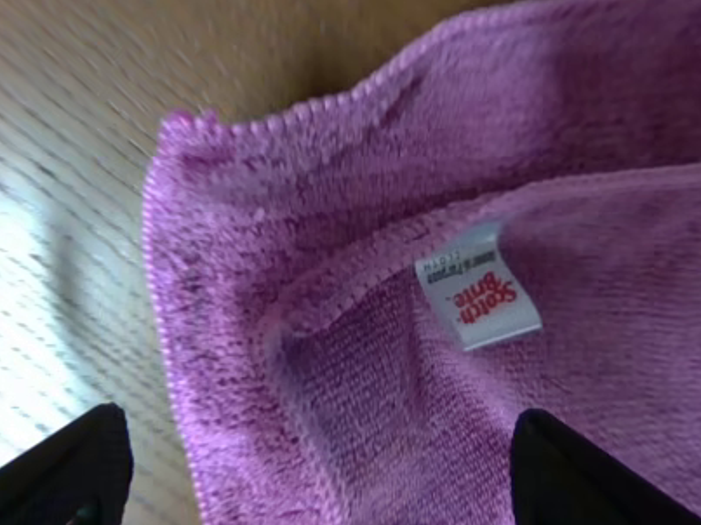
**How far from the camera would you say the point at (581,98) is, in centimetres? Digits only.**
13.0

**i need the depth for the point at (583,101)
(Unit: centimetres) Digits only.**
13.1

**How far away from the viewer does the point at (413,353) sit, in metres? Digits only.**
0.126

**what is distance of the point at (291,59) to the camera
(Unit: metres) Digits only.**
0.123

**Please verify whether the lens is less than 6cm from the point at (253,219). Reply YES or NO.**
NO.

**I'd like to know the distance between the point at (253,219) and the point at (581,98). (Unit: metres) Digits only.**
0.079

